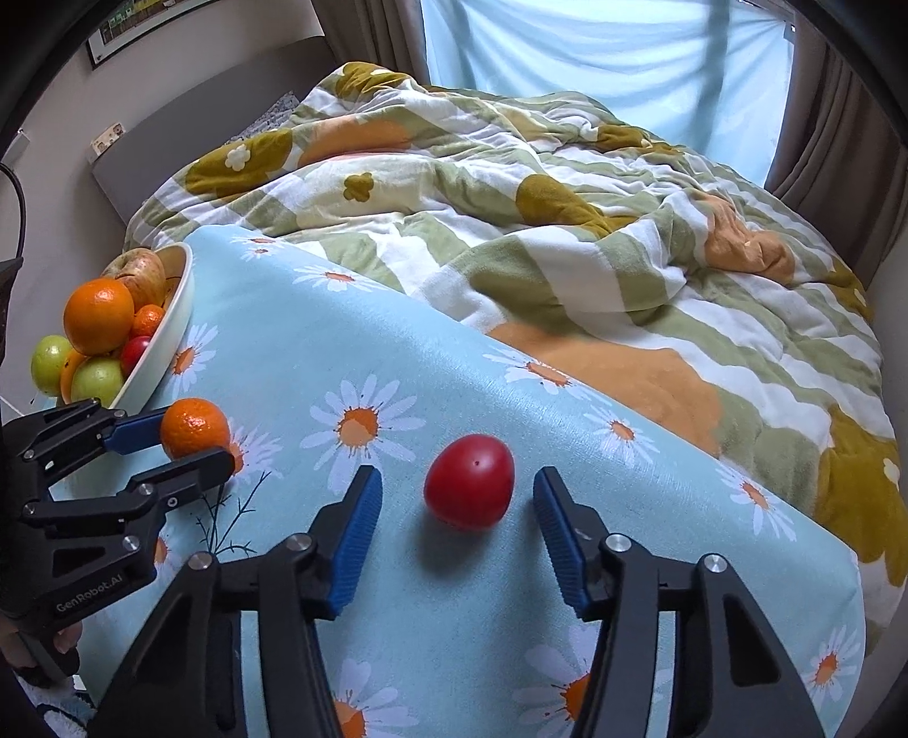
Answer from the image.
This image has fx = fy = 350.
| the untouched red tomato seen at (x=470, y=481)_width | 29mm |
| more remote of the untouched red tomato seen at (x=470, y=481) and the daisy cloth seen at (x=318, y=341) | the daisy cloth |
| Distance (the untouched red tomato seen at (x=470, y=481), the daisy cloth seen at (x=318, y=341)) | 117mm |
